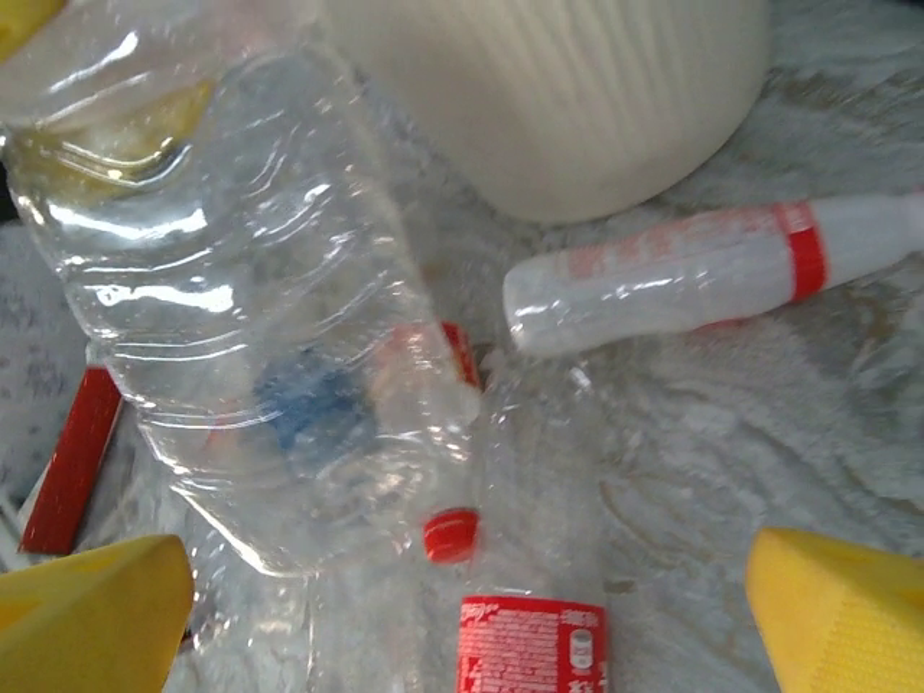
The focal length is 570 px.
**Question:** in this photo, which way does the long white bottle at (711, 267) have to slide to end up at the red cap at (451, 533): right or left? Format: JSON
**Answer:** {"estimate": "left"}

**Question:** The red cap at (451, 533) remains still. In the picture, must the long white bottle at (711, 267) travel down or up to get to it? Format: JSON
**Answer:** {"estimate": "down"}

